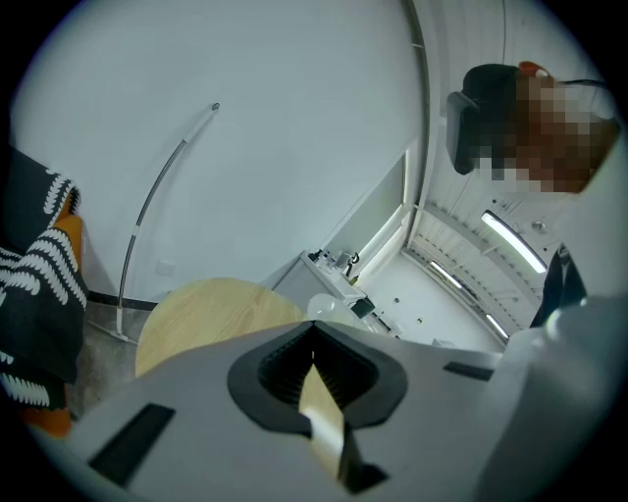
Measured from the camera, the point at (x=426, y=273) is 4.19 m away.
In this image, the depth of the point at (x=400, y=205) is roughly 2.52 m.
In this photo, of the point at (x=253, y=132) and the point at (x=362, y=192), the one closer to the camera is the point at (x=253, y=132).
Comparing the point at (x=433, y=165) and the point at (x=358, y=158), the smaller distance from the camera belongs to the point at (x=358, y=158).
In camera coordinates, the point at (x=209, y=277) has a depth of 0.77 m.
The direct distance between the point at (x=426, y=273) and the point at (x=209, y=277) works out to 5.59 m.
